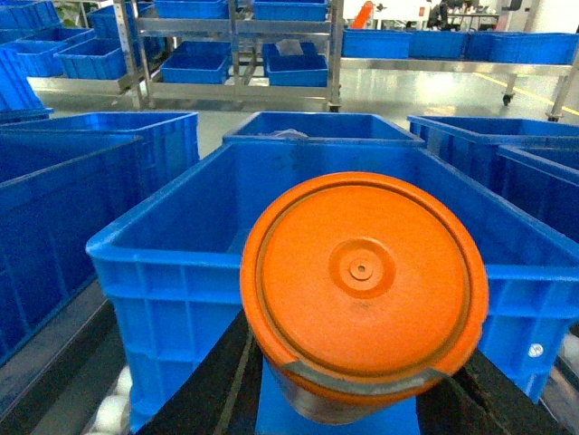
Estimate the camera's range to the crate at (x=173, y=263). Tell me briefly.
Measured from the camera, the crate at (x=173, y=263) is 21cm away.

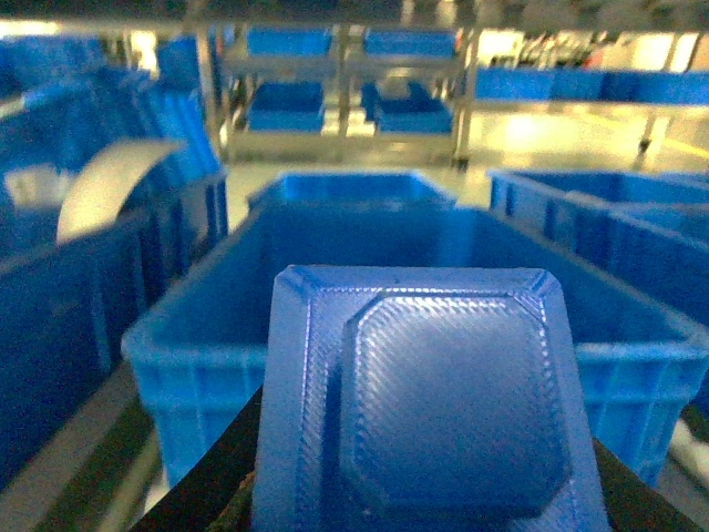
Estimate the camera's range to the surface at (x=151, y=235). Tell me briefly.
Measured from the camera, the surface at (x=151, y=235) is 62cm away.

